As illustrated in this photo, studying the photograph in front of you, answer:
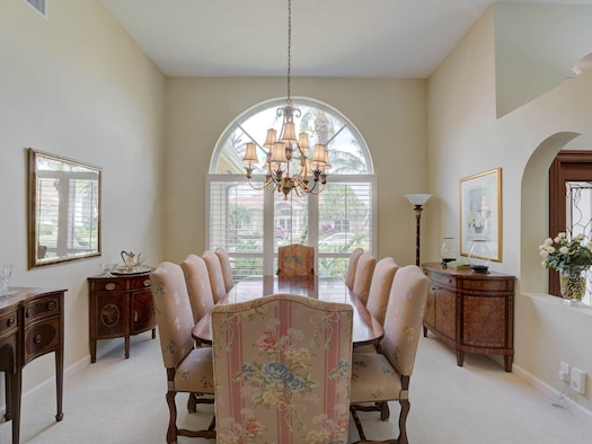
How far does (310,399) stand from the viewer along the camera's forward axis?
59.4 inches

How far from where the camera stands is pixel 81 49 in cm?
308

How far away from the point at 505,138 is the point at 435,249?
1.99 meters

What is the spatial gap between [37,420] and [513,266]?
3810mm

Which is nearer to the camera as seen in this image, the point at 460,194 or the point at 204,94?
the point at 460,194

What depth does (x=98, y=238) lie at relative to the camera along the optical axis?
3368 mm

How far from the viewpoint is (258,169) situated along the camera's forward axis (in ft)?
16.6

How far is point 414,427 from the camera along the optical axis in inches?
84.6

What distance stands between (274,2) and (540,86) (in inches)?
104

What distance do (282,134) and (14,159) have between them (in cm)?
187

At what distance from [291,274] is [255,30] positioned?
107 inches

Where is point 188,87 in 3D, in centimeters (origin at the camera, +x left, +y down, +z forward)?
(153, -194, 496)

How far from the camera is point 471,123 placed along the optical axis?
3635 mm

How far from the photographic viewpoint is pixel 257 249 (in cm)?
495

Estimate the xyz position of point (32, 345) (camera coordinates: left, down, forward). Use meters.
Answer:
(1.53, 0.72, 2.03)

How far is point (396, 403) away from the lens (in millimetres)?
2467

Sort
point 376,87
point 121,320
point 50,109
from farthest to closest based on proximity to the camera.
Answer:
point 376,87 > point 121,320 > point 50,109

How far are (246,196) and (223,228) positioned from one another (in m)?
0.56

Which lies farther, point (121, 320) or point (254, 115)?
point (254, 115)

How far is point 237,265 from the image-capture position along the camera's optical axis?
495 cm

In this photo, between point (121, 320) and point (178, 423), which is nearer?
point (178, 423)

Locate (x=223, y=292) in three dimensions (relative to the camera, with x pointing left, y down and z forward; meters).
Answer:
(0.68, 0.67, 3.24)

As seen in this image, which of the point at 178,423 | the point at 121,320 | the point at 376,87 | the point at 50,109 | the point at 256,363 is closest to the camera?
the point at 256,363
